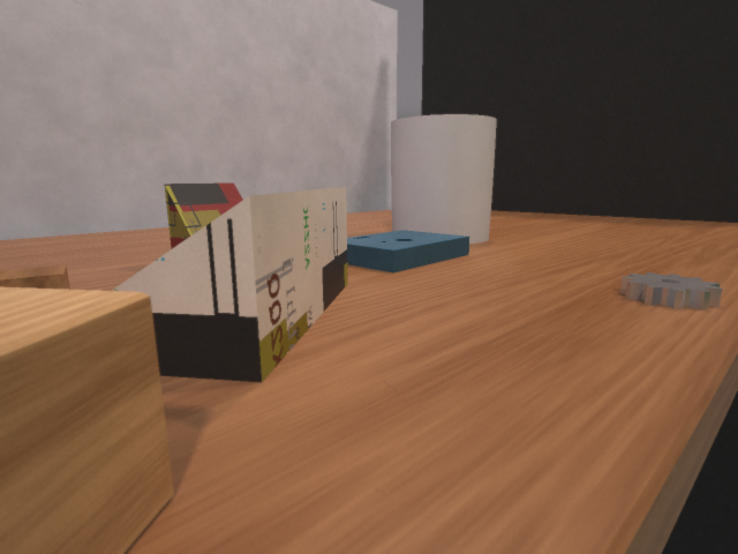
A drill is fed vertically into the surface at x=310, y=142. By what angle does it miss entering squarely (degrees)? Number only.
90
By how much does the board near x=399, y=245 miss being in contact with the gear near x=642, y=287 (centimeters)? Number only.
13.2
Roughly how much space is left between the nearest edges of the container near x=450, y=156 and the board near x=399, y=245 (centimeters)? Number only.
2.4
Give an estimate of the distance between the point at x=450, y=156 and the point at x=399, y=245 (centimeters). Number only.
13.9
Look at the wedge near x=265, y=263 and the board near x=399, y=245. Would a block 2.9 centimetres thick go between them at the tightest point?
Yes.
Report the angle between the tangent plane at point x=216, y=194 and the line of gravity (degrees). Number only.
43
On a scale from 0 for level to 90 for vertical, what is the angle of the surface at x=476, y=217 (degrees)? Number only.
89
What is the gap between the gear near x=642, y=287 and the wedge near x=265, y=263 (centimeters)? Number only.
15.7
